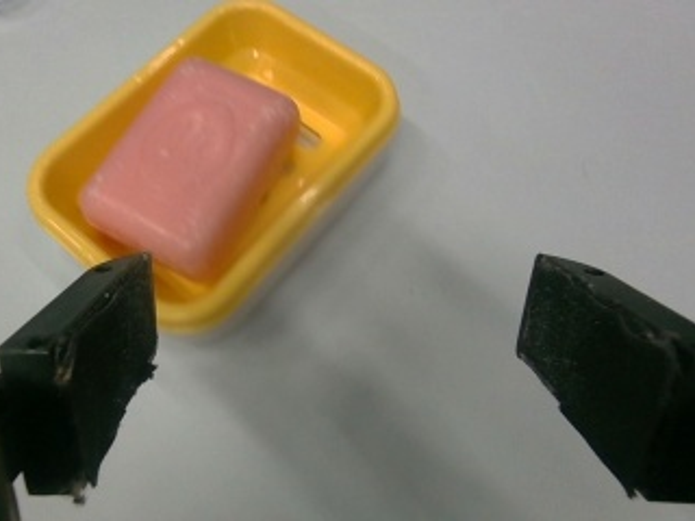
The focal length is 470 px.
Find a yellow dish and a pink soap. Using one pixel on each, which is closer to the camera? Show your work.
Yellow dish: at (250, 37), depth ≈ 20.6 cm
Pink soap: at (177, 187), depth ≈ 16.0 cm
Compare the depths: 16.0 < 20.6
Closer: pink soap
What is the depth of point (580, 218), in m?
0.199
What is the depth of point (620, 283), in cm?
8.0
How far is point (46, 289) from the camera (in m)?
0.192
